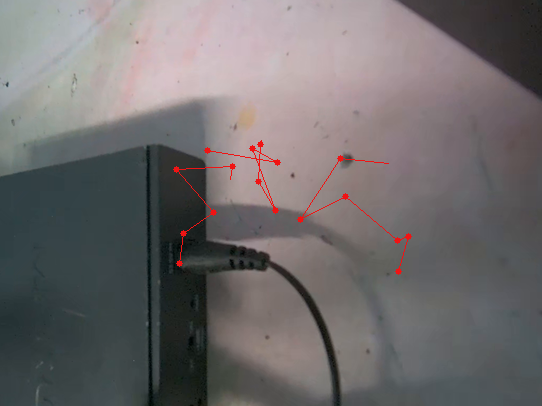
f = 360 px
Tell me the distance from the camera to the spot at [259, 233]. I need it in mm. 109
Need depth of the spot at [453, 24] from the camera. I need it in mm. 92
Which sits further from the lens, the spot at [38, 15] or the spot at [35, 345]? spot at [38, 15]
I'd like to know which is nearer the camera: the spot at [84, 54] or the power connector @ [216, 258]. power connector @ [216, 258]
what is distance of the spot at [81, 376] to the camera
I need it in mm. 98
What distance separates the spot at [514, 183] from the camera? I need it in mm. 90
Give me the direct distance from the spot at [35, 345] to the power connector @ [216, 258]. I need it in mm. 77
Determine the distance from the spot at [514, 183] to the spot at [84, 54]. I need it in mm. 149
